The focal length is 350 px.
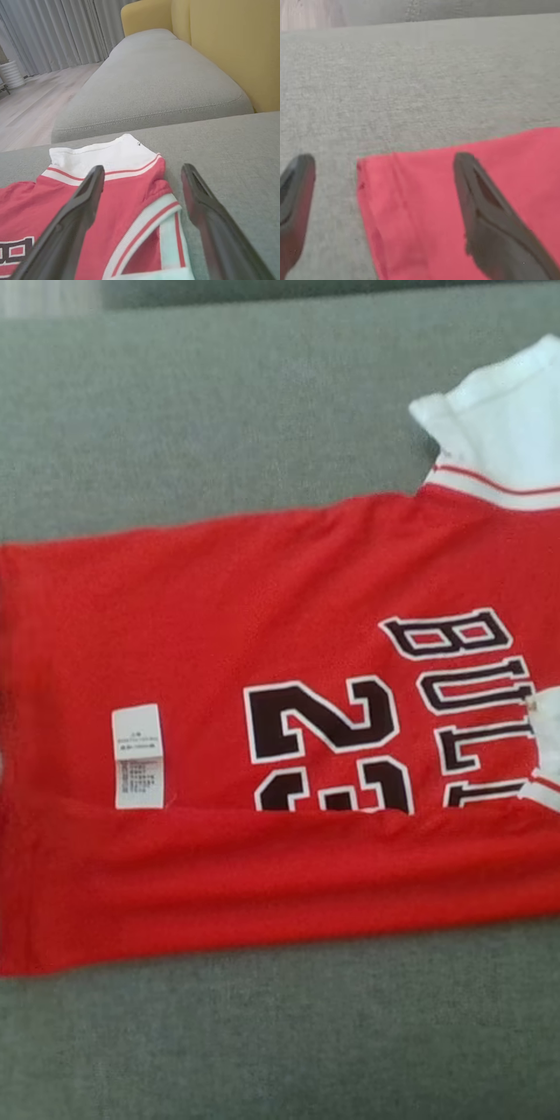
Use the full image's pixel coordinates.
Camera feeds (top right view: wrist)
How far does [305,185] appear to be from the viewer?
0.299 ft

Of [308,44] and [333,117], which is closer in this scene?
[333,117]

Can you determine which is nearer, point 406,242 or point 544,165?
point 406,242

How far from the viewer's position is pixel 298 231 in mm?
82

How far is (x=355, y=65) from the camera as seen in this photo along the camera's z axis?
237mm

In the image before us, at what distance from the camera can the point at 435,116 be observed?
20.5 centimetres

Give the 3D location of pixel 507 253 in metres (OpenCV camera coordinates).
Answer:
(0.018, 0.024, 0.077)

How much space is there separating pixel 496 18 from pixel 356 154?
185 mm

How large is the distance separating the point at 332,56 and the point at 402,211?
13.6 cm

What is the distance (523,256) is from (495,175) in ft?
0.338

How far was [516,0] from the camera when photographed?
1.515 feet

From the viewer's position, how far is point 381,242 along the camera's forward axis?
0.486ft

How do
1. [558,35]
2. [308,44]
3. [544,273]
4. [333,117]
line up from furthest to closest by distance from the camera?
1. [558,35]
2. [308,44]
3. [333,117]
4. [544,273]

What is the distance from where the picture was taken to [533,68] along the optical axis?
248 millimetres

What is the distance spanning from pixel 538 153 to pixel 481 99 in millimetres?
50

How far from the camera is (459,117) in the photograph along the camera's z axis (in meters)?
0.206

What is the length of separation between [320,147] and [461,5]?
0.334m

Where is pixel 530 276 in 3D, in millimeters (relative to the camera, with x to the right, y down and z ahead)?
(21, 27, 71)

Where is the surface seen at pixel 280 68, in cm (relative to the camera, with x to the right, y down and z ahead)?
(-9.4, -4.9, 23.1)

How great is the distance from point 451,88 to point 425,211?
0.094 meters

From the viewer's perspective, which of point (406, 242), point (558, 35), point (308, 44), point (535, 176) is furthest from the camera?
point (558, 35)

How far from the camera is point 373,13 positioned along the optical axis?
1.587ft
